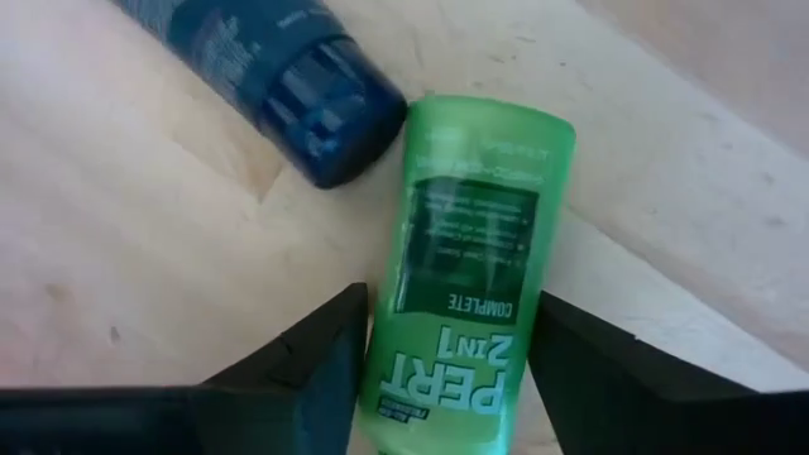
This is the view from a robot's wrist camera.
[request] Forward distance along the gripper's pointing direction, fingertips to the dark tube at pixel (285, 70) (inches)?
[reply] 0.3 in.
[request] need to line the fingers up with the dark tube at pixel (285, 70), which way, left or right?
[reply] Left.
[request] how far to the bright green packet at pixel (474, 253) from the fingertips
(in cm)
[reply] 2.8 cm.
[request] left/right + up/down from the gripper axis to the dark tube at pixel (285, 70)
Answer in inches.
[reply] 1.5 in to the left and 2.3 in up.
